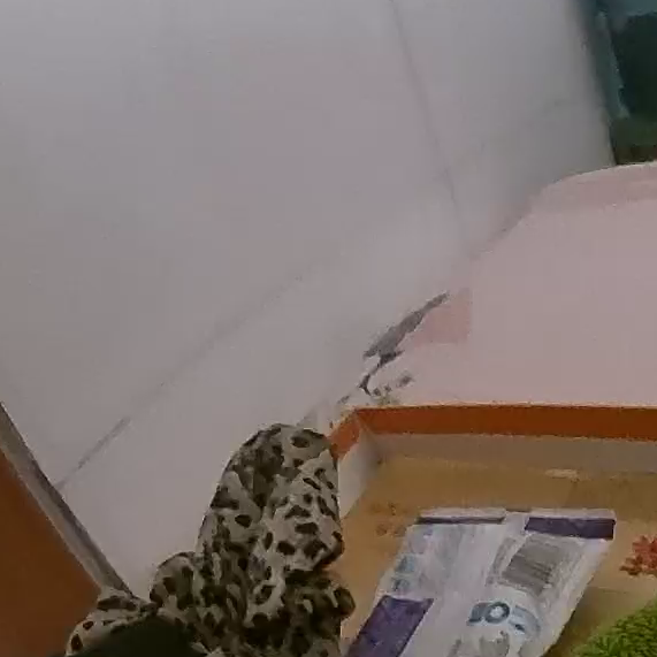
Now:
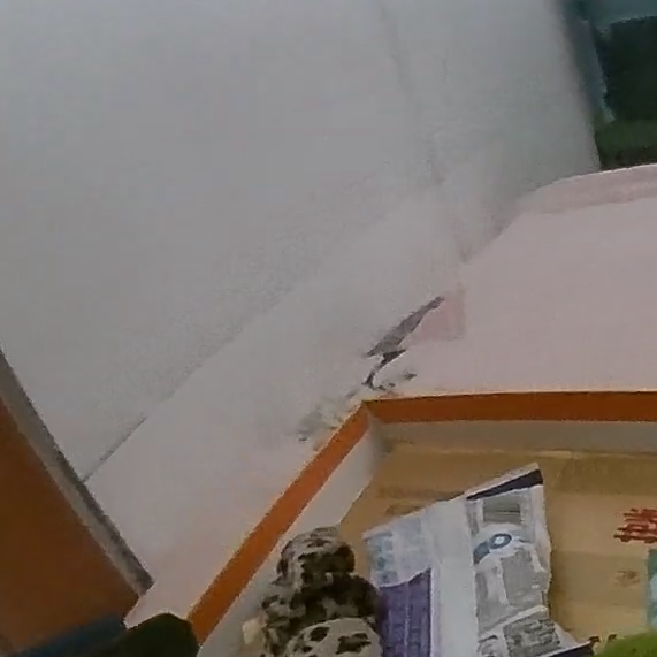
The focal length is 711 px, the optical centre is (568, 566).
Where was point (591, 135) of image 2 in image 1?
[606, 132]
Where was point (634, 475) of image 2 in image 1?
[645, 500]
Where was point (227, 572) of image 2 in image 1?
hidden
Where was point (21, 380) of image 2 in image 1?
out of view
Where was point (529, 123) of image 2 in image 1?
[542, 119]
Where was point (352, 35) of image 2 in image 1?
[357, 22]
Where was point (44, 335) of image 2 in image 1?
[19, 336]
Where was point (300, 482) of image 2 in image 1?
hidden
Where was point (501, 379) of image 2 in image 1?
[504, 387]
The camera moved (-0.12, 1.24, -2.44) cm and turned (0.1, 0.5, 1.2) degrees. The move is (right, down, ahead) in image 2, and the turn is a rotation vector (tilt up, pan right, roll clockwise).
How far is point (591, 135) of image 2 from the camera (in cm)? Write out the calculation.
Match in image 1: (606, 132)
Lens distortion: too large to triangulate
Depth by eye ≈ 94.6 cm
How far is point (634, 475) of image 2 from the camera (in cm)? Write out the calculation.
Match in image 1: (645, 500)
Lens distortion: small
Without the rotation = (645, 500) rotated by (-0.1, -0.5, -1.2) degrees = (637, 500)
Shift in y = 500 - 475 = 25 px
Pixels from centre = 500 - 566 = -66 px
Depth = (focal length · move down - pixels from centre · move ahead) / shift = (711 · 1.24 - (-66) · (-2.44)) / 25 = (881.64 - 161.04) / 25 = 720.6 / 25 = 28.8 cm
